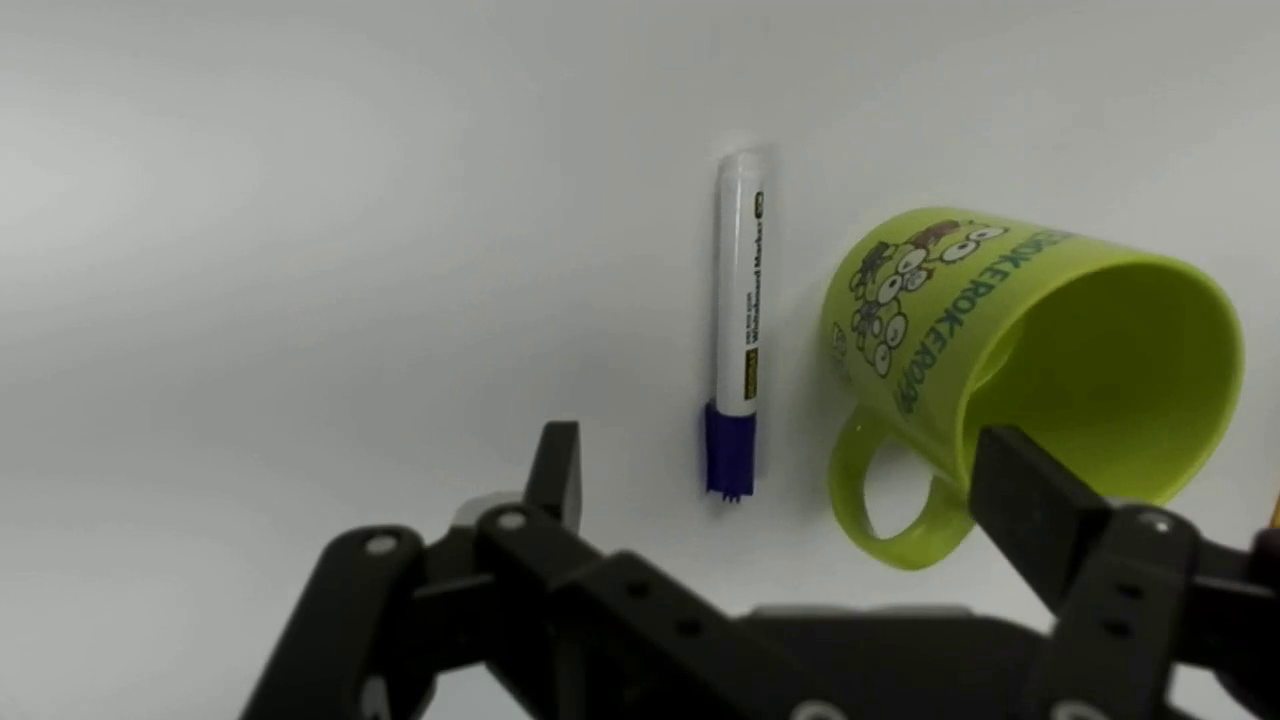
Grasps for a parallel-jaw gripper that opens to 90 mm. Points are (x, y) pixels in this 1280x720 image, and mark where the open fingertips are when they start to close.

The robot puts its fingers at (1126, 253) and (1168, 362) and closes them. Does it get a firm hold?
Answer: No

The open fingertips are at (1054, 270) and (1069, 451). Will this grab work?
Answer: No

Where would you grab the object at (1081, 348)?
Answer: [[1050, 223], [1072, 487]]

